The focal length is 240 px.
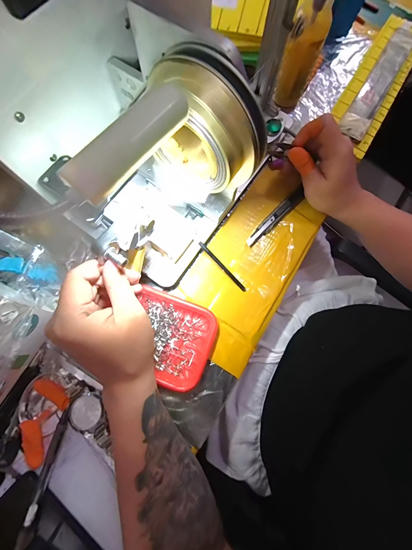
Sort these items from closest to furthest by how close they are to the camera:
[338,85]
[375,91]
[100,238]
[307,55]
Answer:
1. [100,238]
2. [307,55]
3. [375,91]
4. [338,85]

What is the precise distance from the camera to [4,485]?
0.920ft

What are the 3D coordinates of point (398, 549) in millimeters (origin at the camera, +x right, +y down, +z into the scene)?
(226, 322, 278)

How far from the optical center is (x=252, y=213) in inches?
14.70

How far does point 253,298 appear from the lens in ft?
1.087

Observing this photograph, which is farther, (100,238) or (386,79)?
(386,79)

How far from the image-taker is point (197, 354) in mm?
305

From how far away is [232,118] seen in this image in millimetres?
185

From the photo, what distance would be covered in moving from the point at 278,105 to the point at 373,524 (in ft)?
2.071

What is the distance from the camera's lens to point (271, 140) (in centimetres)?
35.8

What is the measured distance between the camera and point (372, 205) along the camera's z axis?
0.339 metres

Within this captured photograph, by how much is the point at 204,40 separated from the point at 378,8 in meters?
0.611

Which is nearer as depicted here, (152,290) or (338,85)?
(152,290)

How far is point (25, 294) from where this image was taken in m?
0.329

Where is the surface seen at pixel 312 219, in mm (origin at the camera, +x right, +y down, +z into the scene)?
(165, -86, 366)

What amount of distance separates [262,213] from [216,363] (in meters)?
0.233

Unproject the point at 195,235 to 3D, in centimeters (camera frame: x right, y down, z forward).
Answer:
(-1.4, -5.2, 31.4)

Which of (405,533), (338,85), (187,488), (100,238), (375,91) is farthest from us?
(338,85)

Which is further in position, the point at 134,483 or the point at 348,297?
the point at 348,297

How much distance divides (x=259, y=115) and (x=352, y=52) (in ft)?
1.578

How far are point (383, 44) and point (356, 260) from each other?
0.394 m

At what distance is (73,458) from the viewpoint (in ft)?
0.945

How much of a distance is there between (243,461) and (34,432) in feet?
0.943
